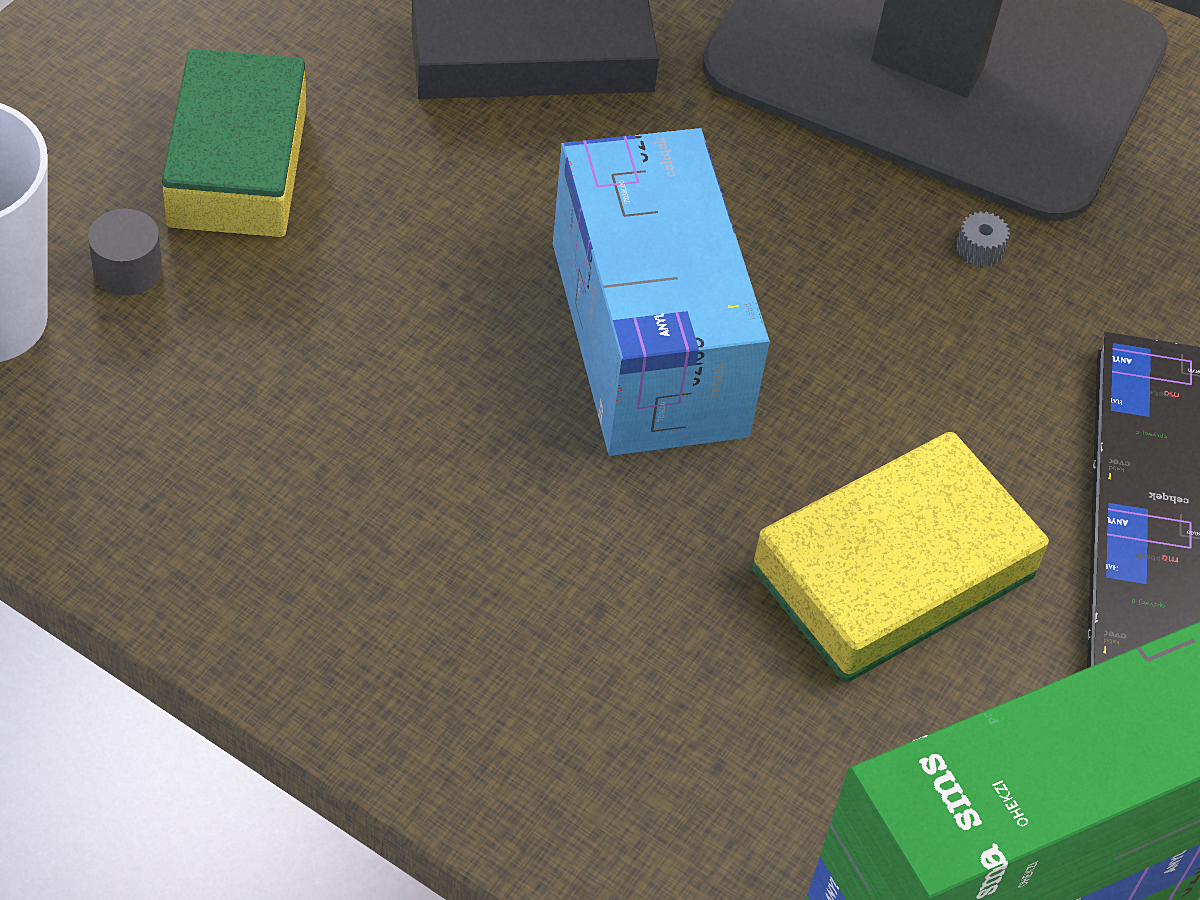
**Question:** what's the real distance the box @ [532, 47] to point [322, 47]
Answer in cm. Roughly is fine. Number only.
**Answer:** 11

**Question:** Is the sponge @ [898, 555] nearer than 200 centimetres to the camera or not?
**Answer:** Yes

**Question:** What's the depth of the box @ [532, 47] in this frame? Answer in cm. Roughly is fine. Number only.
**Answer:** 127

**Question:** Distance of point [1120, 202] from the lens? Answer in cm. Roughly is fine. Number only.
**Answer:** 127

